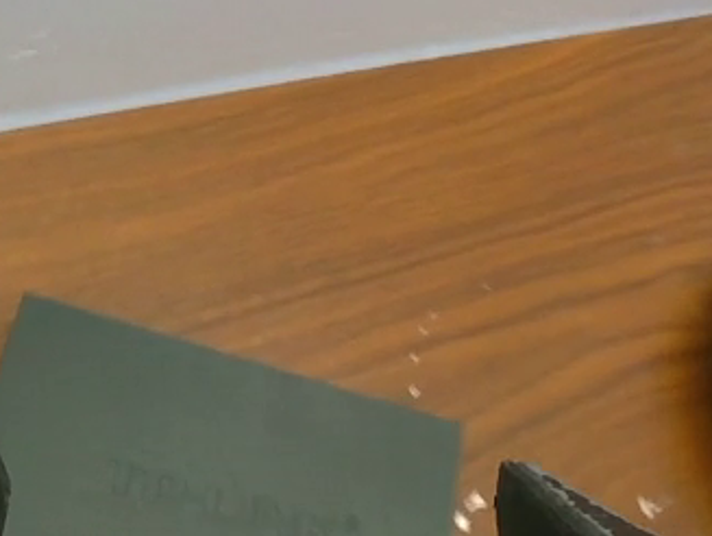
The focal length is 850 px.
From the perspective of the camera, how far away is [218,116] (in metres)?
0.353

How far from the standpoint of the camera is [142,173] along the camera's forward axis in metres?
0.328

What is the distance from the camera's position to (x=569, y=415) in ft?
1.170

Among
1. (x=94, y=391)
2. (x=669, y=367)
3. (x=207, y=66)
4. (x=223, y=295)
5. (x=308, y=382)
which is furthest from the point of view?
(x=669, y=367)

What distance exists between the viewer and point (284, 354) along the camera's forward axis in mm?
318

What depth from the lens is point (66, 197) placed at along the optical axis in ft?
1.022

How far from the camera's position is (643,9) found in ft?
1.553

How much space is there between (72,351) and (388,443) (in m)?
0.110

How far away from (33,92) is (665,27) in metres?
0.347

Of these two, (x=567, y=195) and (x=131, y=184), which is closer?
(x=131, y=184)

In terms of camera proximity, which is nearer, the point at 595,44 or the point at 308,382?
the point at 308,382

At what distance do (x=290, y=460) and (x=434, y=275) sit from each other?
11.7 cm

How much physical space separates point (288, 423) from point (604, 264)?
0.188 metres

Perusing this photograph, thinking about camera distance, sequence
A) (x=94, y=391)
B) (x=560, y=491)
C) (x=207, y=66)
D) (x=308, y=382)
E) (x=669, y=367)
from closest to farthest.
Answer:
(x=560, y=491)
(x=94, y=391)
(x=308, y=382)
(x=207, y=66)
(x=669, y=367)

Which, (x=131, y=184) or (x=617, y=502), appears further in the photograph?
(x=617, y=502)

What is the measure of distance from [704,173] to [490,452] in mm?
209

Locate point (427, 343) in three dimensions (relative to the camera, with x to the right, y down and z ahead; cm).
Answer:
(2.9, 3.1, 34.5)

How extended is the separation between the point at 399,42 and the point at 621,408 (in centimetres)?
18.8

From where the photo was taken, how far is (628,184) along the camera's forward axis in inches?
16.82

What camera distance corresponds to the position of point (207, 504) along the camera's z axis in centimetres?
25.9

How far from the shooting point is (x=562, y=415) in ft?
1.166

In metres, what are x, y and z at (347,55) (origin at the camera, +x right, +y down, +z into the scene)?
(-0.004, -0.092, 0.381)

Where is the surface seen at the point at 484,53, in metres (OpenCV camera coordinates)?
(0.062, -0.104, 0.428)
